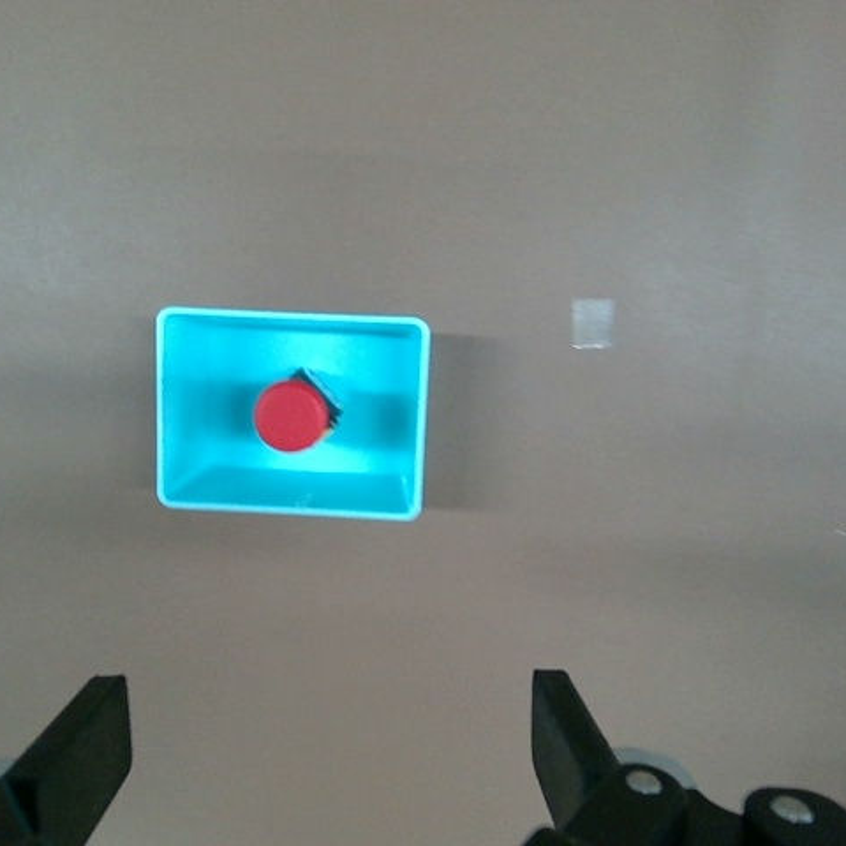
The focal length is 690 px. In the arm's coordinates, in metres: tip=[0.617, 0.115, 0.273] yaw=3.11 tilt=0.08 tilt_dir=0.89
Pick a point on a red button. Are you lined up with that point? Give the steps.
Red button: pixel (291, 409)
Going straight down, the gripper lands at: (383, 461)
Offset right in the picture ≈ -0.042 m
Offset up in the picture ≈ 0.044 m
Picture right, in the arm's axes = (cos(yaw), sin(yaw)) = (cos(3.11), sin(3.11)) = (-1.000, 0.032)
Picture up, in the arm's axes = (-sin(yaw), cos(yaw)) = (-0.032, -1.000)
Move = offset right × picture right + offset up × picture up = -0.042 × (-1.000, 0.032) + 0.044 × (-0.032, -1.000) = (0.041, -0.045) m
Goal = tip + move = (0.617, 0.115) + (0.041, -0.045) = (0.658, 0.070) m
Length of the move = √(0.041² + (-0.045)²) = 0.061 m
Lined up (within 0.02 m)? 0.061 ≥ 0.02, so no
